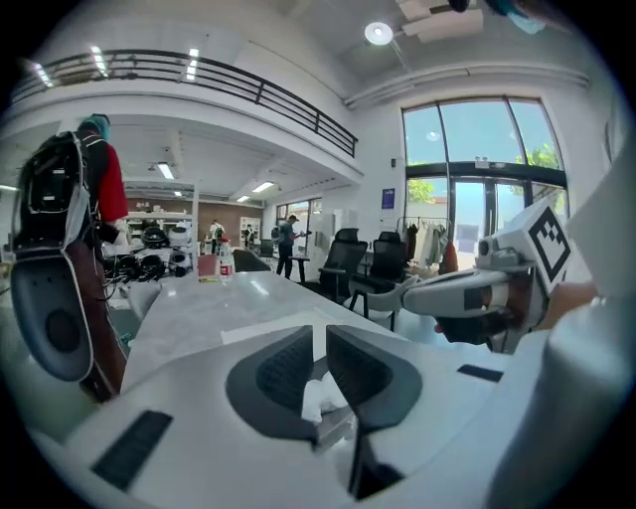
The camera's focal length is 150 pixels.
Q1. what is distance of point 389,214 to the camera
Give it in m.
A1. Maybe 3.051 meters.

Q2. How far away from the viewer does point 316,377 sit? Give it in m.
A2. That's 0.245 meters.

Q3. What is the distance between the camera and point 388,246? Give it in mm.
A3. Roughly 2283 millimeters from the viewpoint.

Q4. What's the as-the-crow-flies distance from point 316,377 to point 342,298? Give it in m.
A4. Looks like 1.109 meters.

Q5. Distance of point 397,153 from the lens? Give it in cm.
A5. Looks like 275.6 centimeters.

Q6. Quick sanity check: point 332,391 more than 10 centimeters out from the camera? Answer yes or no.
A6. Yes.

